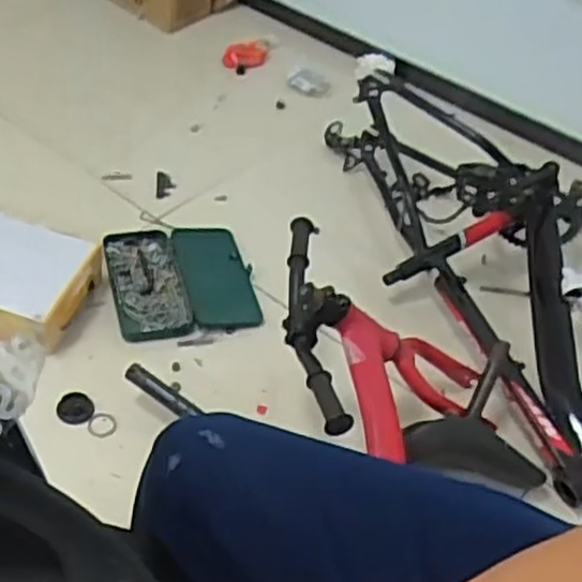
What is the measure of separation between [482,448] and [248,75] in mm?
1096

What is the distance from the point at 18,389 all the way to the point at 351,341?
65.9cm

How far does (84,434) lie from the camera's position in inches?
43.00

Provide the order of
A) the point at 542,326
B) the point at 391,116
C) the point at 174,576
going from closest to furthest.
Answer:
the point at 174,576 < the point at 542,326 < the point at 391,116

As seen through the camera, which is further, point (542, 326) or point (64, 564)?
point (542, 326)

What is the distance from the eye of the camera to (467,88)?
5.639 feet

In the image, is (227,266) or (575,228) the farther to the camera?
(575,228)

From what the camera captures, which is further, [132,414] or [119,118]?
[119,118]

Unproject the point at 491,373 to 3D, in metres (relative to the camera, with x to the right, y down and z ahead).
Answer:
(0.290, 0.123, 1.164)

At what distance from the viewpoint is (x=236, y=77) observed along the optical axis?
1.838m

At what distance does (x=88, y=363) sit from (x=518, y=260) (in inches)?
33.12

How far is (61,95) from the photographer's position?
1579 mm

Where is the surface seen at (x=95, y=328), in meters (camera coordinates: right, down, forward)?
(-0.317, 0.060, 1.223)

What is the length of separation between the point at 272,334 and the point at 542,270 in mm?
529

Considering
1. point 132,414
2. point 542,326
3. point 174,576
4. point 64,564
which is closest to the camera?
point 64,564

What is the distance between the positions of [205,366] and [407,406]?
33.7 cm

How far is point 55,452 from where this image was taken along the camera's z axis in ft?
3.469

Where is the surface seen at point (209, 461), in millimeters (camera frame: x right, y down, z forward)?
(-56, 116, 515)

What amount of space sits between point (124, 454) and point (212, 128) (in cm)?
88.1

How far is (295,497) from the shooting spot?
1.703 feet

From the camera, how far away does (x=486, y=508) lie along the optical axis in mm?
539

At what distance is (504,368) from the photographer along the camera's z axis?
1.179 meters

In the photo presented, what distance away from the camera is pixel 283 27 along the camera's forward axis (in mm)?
1965
